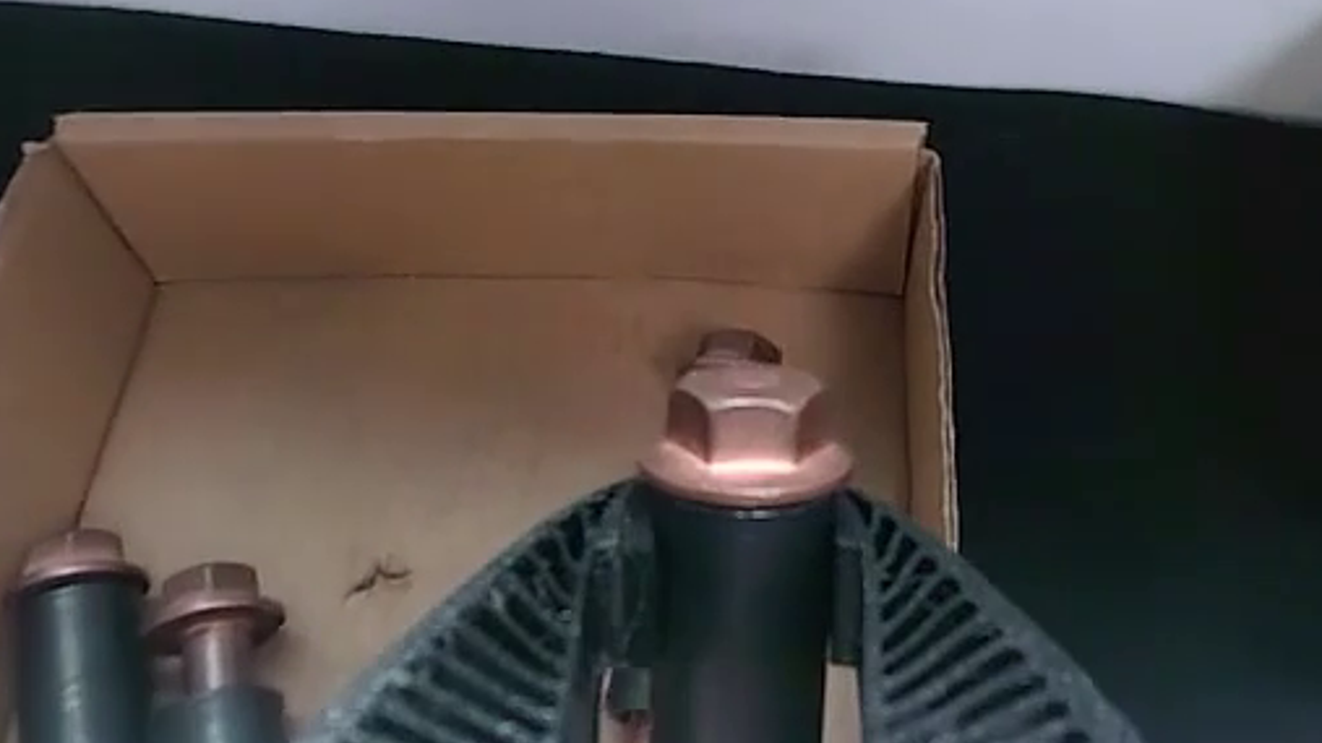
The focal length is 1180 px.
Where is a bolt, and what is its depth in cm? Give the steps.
Location: (215, 613)
Endpoints: (174, 573), (249, 664)
Apparent size = √((249 − 174)² + (664 − 573)²) = 118 px
Actual size ≈ 2.1 cm
Distance from the camera = focal length × actual size / apparent size = 1180 × 2.1 / 118 = 21.0 cm
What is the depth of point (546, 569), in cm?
11.0
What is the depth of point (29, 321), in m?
0.219
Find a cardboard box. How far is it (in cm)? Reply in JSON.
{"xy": [319, 348], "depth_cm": 24.5}
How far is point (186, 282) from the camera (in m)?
0.256
